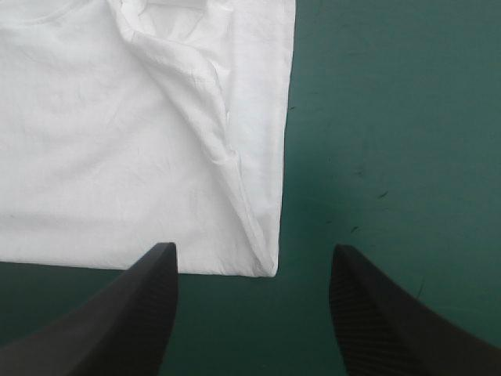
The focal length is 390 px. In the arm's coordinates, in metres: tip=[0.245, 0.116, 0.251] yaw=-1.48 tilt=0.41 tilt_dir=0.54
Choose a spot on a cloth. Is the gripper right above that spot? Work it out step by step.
Cloth: at (143, 107)
Where the gripper would land: (292, 214)
Error right in the image ≈ -0.115 m
Error up in the image ≈ 0.079 m
Image right, in the arm's axes = (cos(yaw), sin(yaw)) = (cos(-1.48), sin(-1.48)) = (0.091, -0.996)
Image up, in the arm's axes = (-sin(yaw), cos(yaw)) = (0.996, 0.091)
Move = error right × image right + error up × image up = -0.115 × (0.091, -0.996) + 0.079 × (0.996, 0.091) = (0.068, 0.122) m
Goal = tip + move = (0.245, 0.116) + (0.068, 0.122) = (0.313, 0.238) m
Length of the move = √(0.068² + 0.122²) = 0.140 m
Lined up (within 0.02 m)? 0.140 ≥ 0.02, so no
